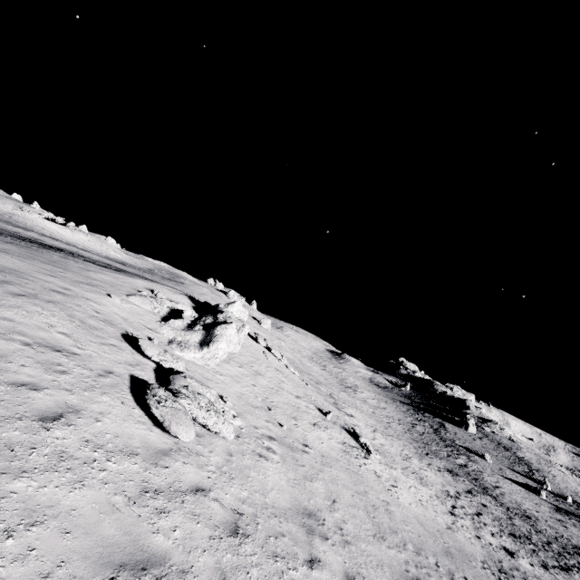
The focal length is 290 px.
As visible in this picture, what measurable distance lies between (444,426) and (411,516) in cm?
5736

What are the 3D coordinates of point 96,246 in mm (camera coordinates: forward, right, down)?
(43312, -28898, -6429)

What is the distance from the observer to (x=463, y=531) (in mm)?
16797

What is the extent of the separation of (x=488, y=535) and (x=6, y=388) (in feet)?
86.2

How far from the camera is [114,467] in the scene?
5391mm

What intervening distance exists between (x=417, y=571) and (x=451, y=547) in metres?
5.72

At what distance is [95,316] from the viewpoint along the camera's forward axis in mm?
11086

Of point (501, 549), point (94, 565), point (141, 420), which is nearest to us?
point (94, 565)

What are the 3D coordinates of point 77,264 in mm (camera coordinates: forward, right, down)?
(17734, -12996, -1579)

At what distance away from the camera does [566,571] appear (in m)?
18.9

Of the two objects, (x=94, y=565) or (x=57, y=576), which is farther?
(x=94, y=565)

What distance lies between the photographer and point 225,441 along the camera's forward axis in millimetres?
9117

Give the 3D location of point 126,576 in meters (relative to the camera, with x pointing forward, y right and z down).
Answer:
(3.79, -2.14, 3.75)

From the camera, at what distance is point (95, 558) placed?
3.76 metres

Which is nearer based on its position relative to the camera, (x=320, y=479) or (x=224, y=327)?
(x=320, y=479)

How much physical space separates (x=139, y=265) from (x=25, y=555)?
175 ft

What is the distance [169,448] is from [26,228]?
127ft

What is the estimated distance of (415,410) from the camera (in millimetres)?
67062

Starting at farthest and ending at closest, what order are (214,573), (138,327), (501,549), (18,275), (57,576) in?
(501,549) → (138,327) → (18,275) → (214,573) → (57,576)

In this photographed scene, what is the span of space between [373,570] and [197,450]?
5.90 m

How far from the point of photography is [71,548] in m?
3.68

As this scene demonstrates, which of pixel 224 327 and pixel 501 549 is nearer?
pixel 224 327

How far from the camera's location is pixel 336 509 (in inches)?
395
